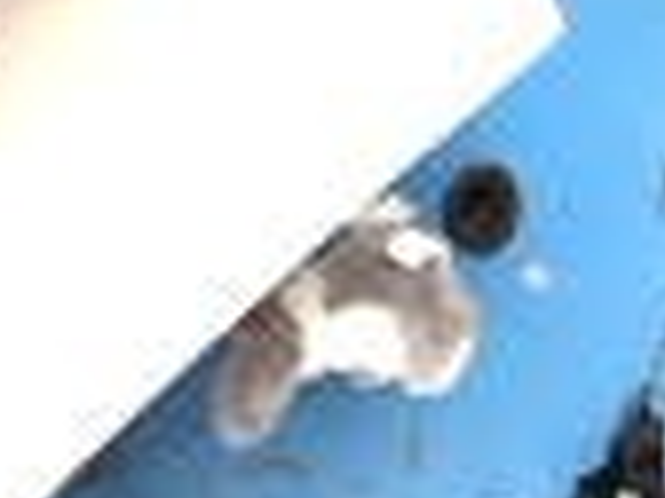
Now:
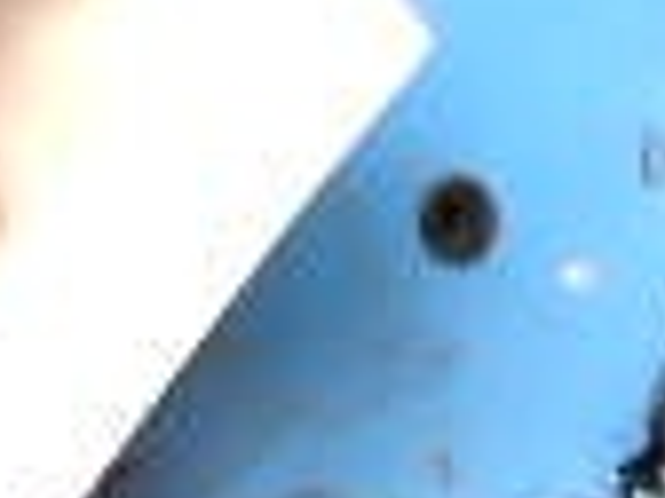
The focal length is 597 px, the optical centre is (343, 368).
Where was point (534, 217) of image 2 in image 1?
[553, 221]
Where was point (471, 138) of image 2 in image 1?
[518, 130]
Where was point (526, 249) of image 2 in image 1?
[538, 250]
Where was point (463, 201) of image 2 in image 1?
[492, 190]
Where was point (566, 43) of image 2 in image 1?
[620, 58]
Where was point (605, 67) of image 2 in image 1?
[650, 90]
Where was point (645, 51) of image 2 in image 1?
out of view
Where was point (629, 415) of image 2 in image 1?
[593, 432]
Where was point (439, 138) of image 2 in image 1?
[482, 123]
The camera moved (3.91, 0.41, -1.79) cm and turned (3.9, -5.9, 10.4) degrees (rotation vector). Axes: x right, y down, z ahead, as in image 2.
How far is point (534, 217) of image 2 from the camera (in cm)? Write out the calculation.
Match in image 1: (553, 221)
Lens distortion: too large to triangulate
Depth ≈ 47.4 cm
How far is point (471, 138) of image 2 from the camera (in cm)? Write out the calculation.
Match in image 1: (518, 130)
Lens distortion: too large to triangulate
Depth ≈ 43.7 cm
